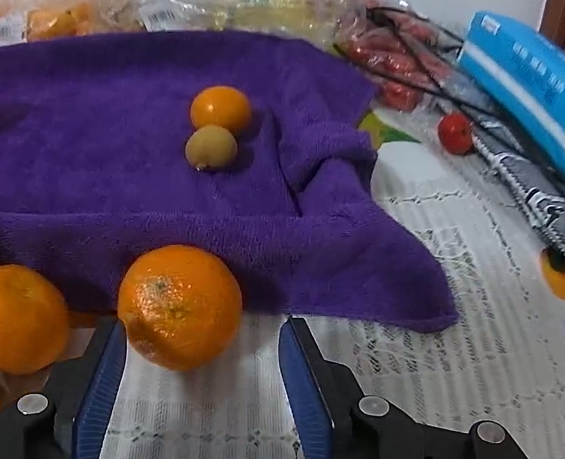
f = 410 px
Q1. How much distance separates the camera from the spot at pixel (483, 296), in mm?
A1. About 176 mm.

Q2. depth of the spot at pixel (184, 122)
In mm, please.
A2. 240 mm, roughly.

Q3. Please report how much more distance separates the camera from the spot at pixel (380, 5) than from the spot at pixel (368, 298). In mm, please.
A3. by 201 mm

Q4. Length of the straight line joining the spot at pixel (380, 5) and the spot at pixel (528, 201), in mm?
A4. 253 mm

Q5. Can you tell me whether the spot at pixel (526, 62) or the spot at pixel (528, 201) is closer to the camera?
A5. It looks like the spot at pixel (528, 201) is nearer.

Q6. What's the z-distance of the spot at pixel (252, 16) from the camera, in mm?
A6. Estimated at 276 mm.

